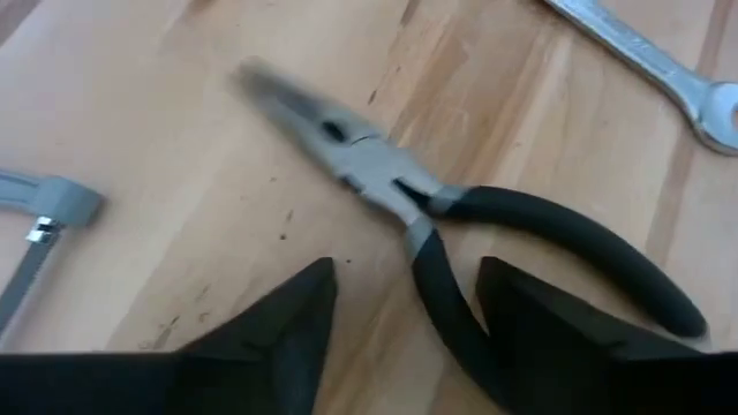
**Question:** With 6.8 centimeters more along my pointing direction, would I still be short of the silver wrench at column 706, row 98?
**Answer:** No

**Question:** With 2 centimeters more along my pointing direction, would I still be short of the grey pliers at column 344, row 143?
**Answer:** No

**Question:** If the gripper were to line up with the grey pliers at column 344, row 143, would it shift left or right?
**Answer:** left

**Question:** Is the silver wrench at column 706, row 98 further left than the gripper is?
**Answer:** No

